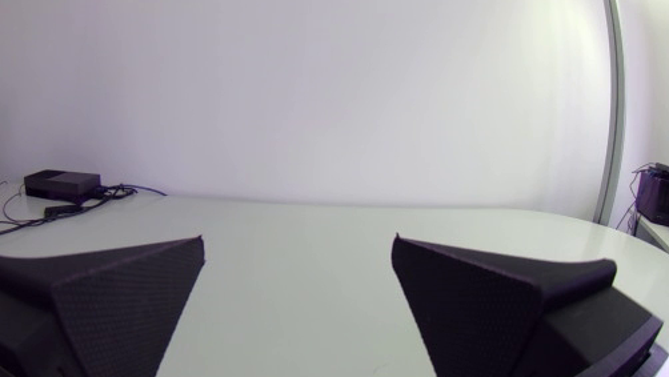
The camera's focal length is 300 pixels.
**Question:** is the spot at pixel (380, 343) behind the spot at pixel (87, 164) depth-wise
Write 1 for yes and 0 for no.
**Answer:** 0

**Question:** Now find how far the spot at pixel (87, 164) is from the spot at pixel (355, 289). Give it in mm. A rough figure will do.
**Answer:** 807 mm

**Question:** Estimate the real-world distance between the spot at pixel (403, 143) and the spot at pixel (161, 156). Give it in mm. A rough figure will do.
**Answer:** 645 mm

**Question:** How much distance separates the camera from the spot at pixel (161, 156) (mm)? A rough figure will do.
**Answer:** 700 mm

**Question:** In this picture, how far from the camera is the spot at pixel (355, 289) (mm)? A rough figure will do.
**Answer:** 429 mm

